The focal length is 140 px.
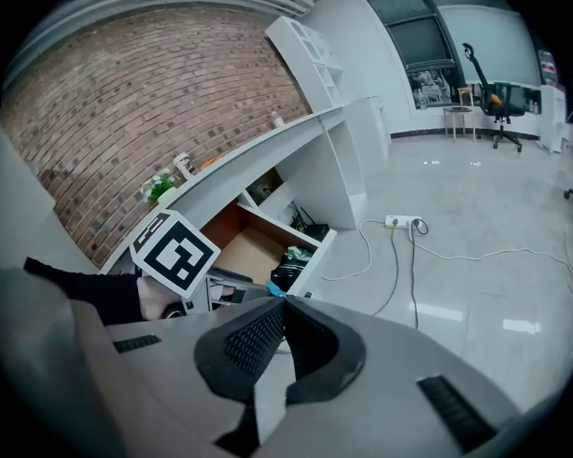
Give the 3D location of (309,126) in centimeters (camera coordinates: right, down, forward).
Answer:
(9.3, -41.4, 48.8)

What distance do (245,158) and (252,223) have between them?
0.186m

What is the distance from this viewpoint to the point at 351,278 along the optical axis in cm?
66.4

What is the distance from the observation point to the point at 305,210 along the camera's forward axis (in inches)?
40.81

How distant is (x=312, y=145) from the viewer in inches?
25.33

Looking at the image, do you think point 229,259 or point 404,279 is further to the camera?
point 404,279

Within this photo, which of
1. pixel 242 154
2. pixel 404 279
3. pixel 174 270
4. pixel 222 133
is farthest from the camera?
pixel 222 133

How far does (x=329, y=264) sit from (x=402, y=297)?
0.413 m

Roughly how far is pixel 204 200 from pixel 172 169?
1.973ft

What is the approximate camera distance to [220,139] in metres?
0.751

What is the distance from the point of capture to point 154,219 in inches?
4.97

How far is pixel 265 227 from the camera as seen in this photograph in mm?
368

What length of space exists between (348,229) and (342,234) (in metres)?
0.064

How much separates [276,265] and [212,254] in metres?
0.238

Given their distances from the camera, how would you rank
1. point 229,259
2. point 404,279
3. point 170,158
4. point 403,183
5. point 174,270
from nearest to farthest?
1. point 174,270
2. point 229,259
3. point 404,279
4. point 170,158
5. point 403,183

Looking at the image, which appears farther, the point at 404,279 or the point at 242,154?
the point at 404,279

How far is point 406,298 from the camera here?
46.2cm

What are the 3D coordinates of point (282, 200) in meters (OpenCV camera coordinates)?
(-0.029, -0.198, 0.948)

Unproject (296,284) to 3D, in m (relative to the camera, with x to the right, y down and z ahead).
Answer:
(0.013, 0.074, 0.181)

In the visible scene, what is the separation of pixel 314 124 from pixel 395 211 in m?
0.763

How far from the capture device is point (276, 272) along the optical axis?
0.295m

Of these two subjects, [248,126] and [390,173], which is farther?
[390,173]

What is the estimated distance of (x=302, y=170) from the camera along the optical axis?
0.792m
